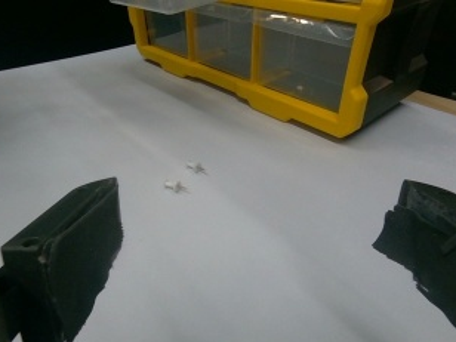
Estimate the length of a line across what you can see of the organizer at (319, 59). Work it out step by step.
True size ≈ 33.8 cm
Edge pixels: (165, 68), (424, 68)
Apparent size = 424 - 165 = 259 px
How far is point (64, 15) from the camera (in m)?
0.777
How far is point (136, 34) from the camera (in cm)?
52.3
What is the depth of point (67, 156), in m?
0.314
